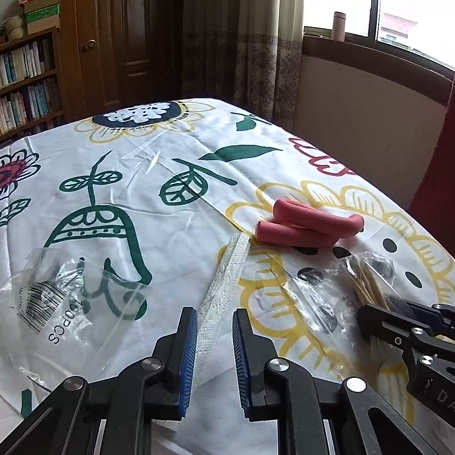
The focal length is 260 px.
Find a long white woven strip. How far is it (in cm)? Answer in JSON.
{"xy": [218, 295], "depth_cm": 15.8}
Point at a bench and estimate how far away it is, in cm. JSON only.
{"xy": [138, 200], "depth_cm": 22.1}
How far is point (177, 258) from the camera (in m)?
0.18
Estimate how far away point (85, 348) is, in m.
0.13
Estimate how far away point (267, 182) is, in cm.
24.9
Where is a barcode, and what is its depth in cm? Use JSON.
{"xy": [59, 299], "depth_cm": 13.3}
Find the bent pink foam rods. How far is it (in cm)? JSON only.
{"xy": [309, 224], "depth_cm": 18.3}
